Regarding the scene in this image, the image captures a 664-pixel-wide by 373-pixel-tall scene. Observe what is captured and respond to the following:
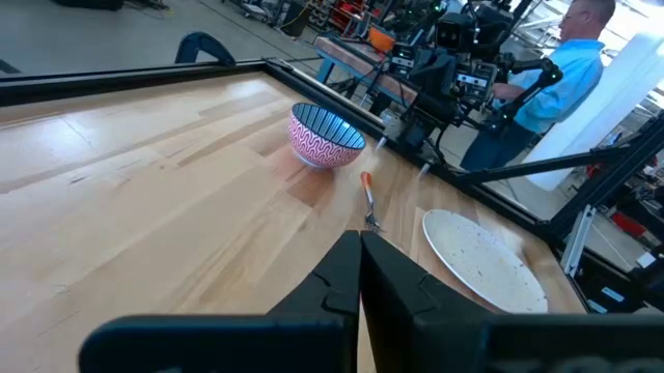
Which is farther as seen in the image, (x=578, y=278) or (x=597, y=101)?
(x=597, y=101)

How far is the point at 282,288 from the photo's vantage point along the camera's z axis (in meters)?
0.282

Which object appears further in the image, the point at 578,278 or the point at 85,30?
the point at 85,30

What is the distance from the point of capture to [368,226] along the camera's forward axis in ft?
1.411

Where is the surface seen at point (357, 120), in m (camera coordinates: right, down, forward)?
(0.051, -0.154, 0.748)

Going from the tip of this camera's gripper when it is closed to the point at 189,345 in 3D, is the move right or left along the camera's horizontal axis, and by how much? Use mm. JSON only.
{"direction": "left", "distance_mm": 25}

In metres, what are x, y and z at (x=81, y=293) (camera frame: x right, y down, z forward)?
(-0.155, 0.064, 0.204)

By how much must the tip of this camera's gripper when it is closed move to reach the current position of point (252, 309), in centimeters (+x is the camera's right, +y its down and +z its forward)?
(-7.2, 7.1, 14.3)

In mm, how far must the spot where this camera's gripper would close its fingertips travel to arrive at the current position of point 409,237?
361

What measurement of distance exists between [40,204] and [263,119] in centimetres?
34.2

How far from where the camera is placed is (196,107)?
1.544ft

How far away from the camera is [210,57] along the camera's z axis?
62.1 centimetres

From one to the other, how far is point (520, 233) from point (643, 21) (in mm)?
4446

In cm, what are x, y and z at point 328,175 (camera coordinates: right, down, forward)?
(-0.9, -2.1, 49.1)

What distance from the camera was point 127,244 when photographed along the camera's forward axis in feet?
0.807

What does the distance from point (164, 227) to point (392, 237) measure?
0.887ft

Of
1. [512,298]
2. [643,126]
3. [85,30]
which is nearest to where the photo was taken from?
[512,298]

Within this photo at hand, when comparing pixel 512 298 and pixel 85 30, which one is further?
pixel 85 30

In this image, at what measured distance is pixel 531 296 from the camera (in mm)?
475

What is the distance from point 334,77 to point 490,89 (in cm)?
146.3

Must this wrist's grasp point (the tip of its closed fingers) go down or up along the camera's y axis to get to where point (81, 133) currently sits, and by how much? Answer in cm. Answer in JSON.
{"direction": "up", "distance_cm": 7.3}

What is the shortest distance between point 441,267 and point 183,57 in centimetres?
56.5

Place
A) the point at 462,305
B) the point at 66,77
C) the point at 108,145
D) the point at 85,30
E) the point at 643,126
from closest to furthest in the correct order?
1. the point at 462,305
2. the point at 108,145
3. the point at 66,77
4. the point at 643,126
5. the point at 85,30

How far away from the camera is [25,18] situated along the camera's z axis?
2.173 m

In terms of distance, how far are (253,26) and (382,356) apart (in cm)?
526.4

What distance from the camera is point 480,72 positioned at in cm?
57.0

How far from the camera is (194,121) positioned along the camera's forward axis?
43.3cm
